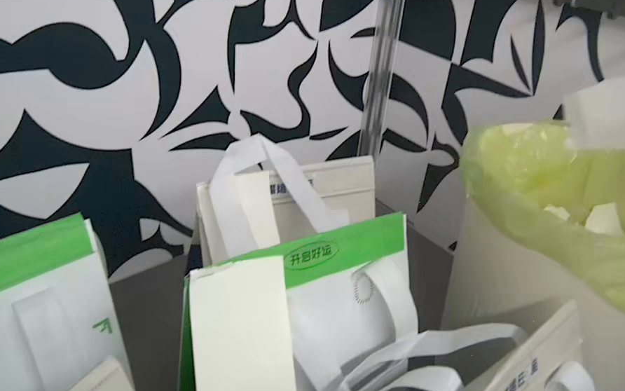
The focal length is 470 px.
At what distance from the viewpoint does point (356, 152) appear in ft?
3.351

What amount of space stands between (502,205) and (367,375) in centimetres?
18.9

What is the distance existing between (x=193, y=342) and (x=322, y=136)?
0.649 metres

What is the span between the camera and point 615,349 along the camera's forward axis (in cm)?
41.4

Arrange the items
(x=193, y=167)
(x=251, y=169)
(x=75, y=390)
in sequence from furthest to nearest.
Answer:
(x=193, y=167), (x=251, y=169), (x=75, y=390)

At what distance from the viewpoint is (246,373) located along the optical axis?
338 millimetres

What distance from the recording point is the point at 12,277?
35.6cm

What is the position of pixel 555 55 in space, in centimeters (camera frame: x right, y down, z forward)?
(37.3, -20.1, 68.3)

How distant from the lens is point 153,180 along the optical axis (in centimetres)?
72.6

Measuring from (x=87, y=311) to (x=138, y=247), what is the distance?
37.0 cm

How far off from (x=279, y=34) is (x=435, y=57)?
28.8cm

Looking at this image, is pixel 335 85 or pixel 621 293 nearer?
pixel 621 293

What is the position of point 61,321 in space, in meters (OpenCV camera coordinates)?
(-0.189, 0.089, 0.378)

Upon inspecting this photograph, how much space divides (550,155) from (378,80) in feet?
1.407

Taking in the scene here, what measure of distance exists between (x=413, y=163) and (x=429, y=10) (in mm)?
275

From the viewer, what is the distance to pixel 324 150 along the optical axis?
95.2 cm

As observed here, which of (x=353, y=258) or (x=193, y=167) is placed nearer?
(x=353, y=258)

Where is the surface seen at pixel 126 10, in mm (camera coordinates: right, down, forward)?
(-228, -217, 600)

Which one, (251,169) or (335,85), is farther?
(335,85)

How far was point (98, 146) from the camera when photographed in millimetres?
648

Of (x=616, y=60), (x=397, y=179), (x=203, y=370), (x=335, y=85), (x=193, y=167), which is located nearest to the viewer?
(x=203, y=370)

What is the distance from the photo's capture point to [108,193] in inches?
27.00

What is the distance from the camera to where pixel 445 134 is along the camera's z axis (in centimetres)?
86.3
